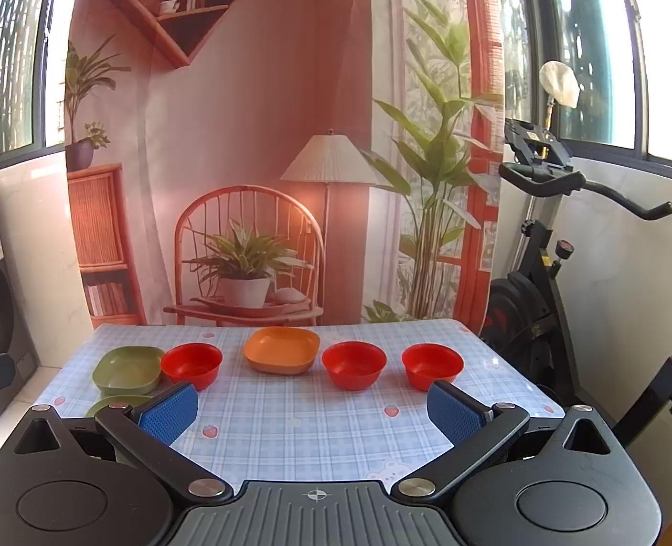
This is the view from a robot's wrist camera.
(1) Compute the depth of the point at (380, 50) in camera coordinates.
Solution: 77.6 centimeters
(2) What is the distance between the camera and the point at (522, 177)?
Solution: 69.8 centimeters
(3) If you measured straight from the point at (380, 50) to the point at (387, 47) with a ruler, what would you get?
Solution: 2.2 centimeters
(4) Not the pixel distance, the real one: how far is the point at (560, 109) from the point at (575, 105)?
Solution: 16.7 centimeters
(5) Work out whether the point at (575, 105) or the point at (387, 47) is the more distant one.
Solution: the point at (575, 105)
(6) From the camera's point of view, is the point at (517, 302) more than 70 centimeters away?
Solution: yes
